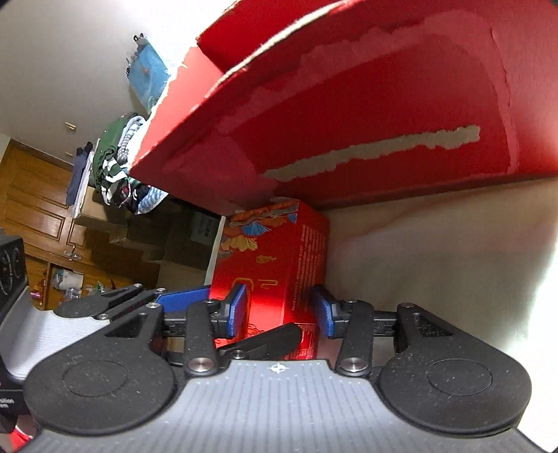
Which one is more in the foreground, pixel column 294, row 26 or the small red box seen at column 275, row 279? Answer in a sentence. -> Pixel column 294, row 26 is in front.
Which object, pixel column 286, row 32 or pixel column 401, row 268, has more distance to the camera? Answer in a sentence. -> The farther one is pixel column 401, row 268.
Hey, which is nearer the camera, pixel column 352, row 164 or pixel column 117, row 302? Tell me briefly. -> Should be pixel column 352, row 164.
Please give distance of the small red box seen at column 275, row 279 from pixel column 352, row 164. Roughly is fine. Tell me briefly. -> Around 3 inches.
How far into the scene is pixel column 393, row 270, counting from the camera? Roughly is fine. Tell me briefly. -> Roughly 6 inches.
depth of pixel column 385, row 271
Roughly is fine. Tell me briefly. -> Approximately 6 inches.
